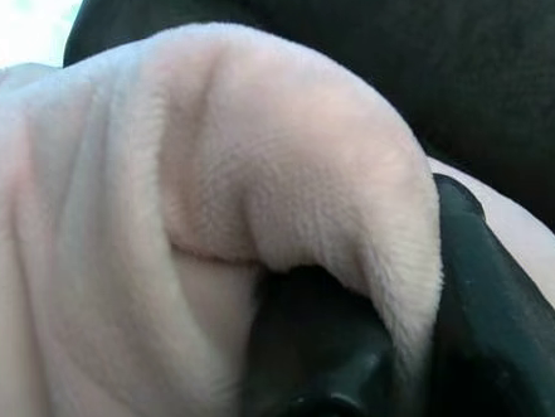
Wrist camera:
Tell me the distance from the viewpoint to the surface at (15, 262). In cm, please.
8.1
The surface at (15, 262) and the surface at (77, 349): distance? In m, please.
0.018
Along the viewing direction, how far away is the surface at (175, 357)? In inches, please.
2.7
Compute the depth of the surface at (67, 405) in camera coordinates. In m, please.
0.075
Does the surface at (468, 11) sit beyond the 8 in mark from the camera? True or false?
true
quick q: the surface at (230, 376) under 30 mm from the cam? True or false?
false
